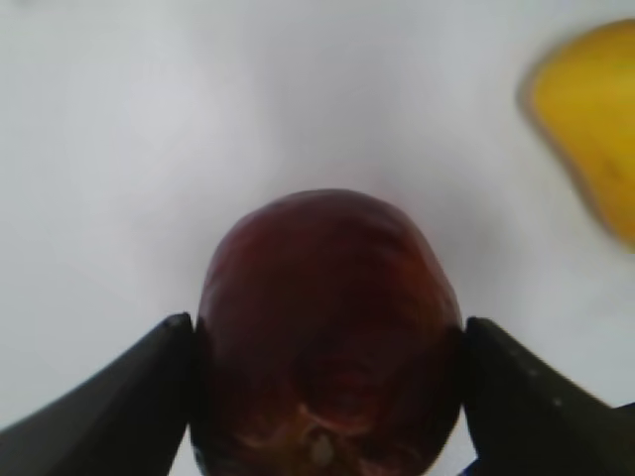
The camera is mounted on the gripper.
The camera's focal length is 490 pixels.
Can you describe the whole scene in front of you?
A dark red, round, shiny object sits between two dark gripper fingers at the bottom of the view. Behind it is a pale, plain surface, with part of a yellow object off to the right. The picture is rather blurry.
I'm trying to tell which is farther from the camera, the spot at <535, 323> or the spot at <373, 296>. Answer in a sentence.
My answer is the spot at <535, 323>.
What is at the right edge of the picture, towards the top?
It is a blurry, smooth yellow object with a rounded shape, only partly in view.
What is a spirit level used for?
It is used to check whether a surface is perfectly horizontal or vertical.
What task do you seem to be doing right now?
Grasping a round object
